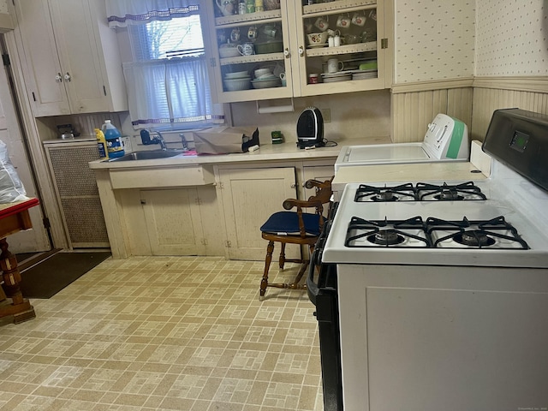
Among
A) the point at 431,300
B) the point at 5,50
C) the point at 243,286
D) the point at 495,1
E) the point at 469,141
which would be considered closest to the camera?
the point at 431,300

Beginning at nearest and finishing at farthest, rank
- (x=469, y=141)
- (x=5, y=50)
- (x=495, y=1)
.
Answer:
(x=495, y=1) < (x=469, y=141) < (x=5, y=50)

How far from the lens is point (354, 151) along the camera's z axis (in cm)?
242

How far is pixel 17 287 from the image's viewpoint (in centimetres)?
253

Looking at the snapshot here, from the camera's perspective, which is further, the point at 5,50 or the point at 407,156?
the point at 5,50

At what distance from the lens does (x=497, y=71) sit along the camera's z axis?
5.88ft

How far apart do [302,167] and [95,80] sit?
1772 mm

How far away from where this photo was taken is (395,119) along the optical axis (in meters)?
2.48

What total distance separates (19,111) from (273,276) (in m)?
2.51

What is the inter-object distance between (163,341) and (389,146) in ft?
5.41

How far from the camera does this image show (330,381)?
3.94ft

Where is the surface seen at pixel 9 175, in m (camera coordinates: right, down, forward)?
(-1.54, -0.17, 2.44)

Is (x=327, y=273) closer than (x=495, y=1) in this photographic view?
Yes

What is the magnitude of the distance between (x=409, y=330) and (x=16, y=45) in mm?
3562

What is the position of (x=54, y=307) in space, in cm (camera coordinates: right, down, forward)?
(-141, 66, 269)

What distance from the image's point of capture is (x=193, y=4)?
3078 mm

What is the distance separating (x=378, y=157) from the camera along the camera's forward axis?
212 centimetres

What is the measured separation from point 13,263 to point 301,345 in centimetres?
180

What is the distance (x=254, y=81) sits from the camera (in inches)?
116

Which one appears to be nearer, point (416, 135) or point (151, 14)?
point (416, 135)

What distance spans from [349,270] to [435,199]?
0.54 m

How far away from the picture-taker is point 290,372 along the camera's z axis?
189cm

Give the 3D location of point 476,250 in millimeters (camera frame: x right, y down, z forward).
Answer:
(474, 105, 978)
